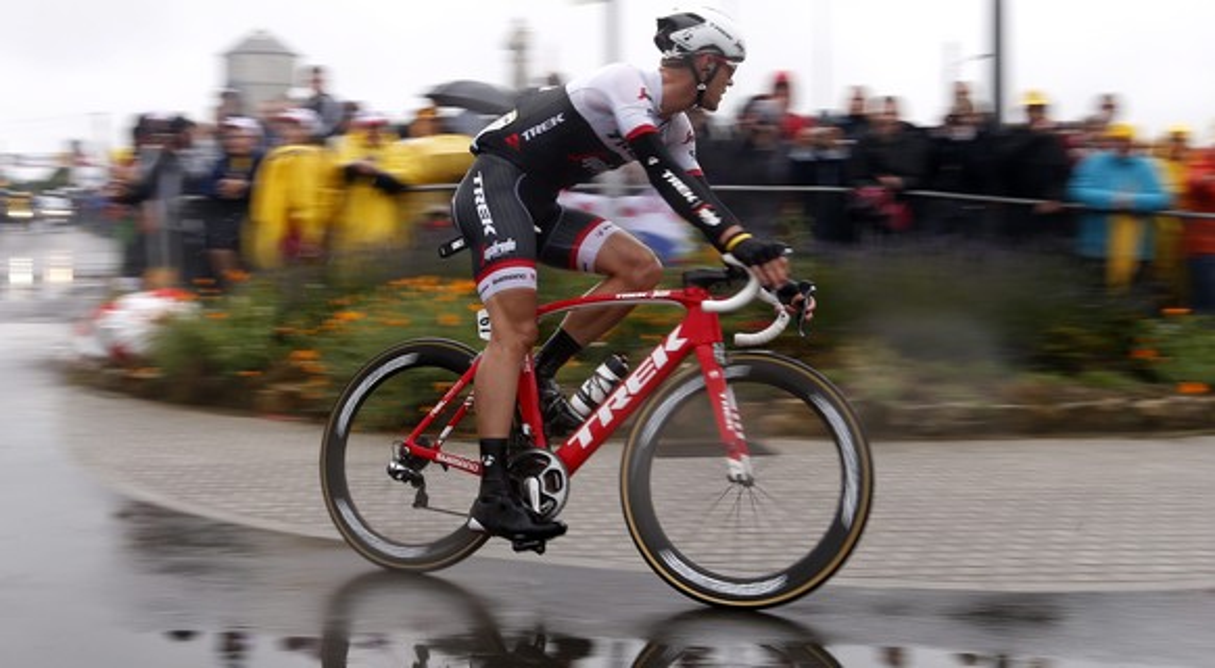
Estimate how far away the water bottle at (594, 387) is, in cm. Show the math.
Endpoints: (625, 357), (573, 414)
True span ≈ 26.8 cm
Apparent span = √((625 - 573)² + (414 - 357)²) = 77 px
Focal length ≈ 1860 px
Depth = focal length × true span / apparent span = 1860 × 26.8 / 77 = 647.4 cm
